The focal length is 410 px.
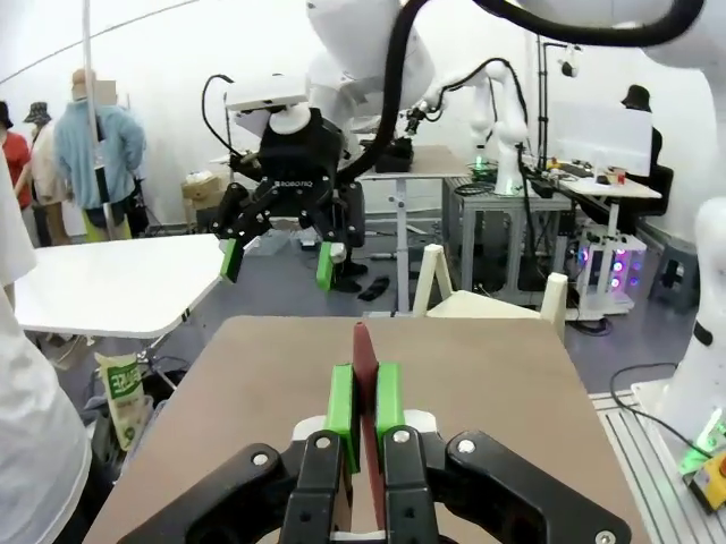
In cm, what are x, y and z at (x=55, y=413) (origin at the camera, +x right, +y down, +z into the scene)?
(-47.9, 20.8, 48.5)

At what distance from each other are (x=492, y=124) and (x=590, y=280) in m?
1.27

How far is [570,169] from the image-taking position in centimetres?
237.2

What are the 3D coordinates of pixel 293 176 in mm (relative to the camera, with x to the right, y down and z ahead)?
(-69, -100, 388)

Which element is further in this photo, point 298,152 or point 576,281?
point 576,281

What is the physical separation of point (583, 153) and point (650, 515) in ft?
7.53

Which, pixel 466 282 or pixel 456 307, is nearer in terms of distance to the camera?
pixel 456 307

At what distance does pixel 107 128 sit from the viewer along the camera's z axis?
1.90 m

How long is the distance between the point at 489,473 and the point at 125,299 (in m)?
0.97

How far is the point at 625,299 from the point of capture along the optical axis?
2434 millimetres

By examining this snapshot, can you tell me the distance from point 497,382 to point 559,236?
6.422 feet

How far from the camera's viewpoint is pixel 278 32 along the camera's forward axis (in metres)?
3.38

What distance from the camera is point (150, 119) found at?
3.77 metres

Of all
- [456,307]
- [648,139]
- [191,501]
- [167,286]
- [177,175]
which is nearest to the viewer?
[191,501]

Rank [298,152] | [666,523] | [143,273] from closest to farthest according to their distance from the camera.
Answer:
[298,152]
[666,523]
[143,273]

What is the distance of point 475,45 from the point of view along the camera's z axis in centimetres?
327.9

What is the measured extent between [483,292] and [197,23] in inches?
146.01

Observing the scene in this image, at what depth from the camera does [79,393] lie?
1870 mm

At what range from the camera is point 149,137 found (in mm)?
3859

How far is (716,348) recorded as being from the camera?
45.3 centimetres

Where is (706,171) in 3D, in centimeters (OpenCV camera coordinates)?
(286.6, -90.2, 250.1)

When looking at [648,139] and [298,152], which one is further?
[648,139]

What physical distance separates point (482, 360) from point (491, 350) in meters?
0.03
